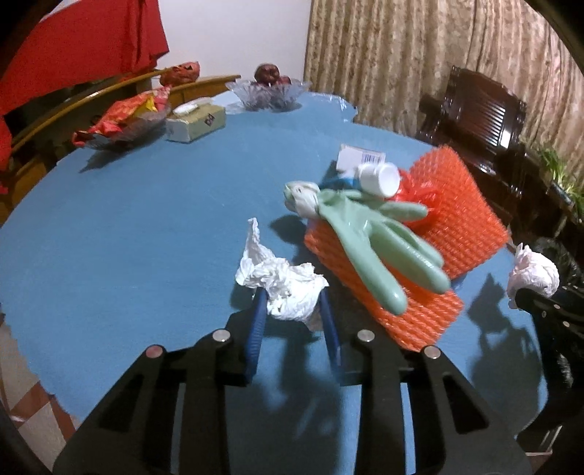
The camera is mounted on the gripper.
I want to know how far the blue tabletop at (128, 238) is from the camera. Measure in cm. ~21.2 cm
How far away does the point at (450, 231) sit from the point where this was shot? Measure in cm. ~17.7 cm
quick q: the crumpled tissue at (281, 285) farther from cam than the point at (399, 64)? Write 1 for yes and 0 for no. 0
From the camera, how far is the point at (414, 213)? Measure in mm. ~165 mm
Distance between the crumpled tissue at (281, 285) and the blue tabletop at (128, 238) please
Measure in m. ~0.208 m
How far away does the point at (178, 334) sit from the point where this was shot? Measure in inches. ~5.7 in
